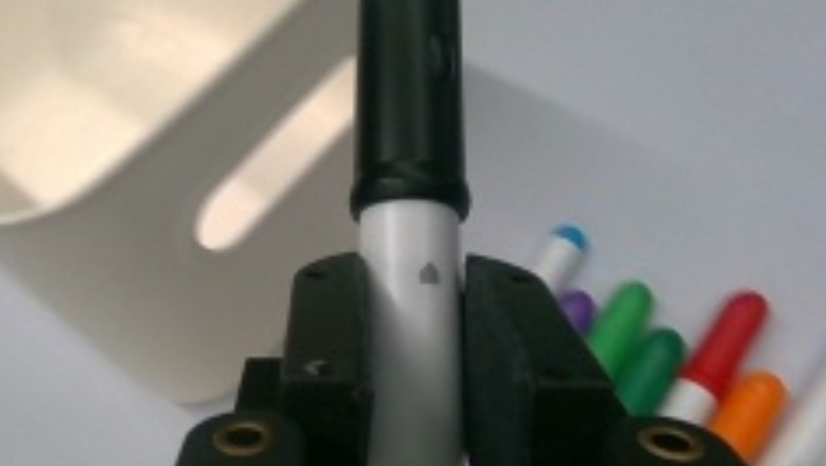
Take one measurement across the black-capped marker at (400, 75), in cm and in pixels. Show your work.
Physical size ≈ 1.5 cm
Edge pixels: (358, 75), (460, 75)
Apparent size = 460 − 358 = 102 px
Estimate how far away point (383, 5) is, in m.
0.115
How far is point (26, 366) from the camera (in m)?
0.342
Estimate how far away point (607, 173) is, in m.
0.338
